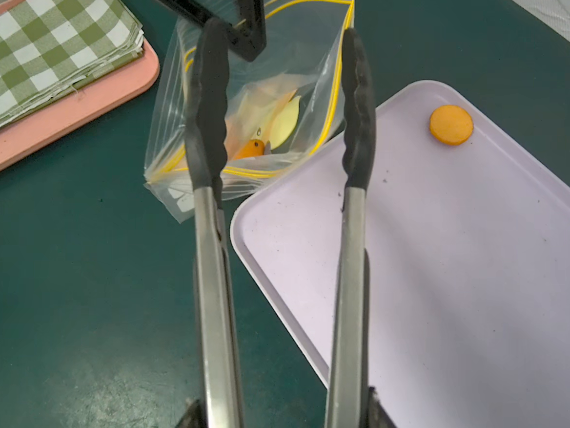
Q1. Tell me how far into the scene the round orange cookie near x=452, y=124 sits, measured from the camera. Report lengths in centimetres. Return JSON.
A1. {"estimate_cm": 32.9}

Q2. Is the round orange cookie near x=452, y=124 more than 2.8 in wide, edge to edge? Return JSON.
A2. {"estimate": false}

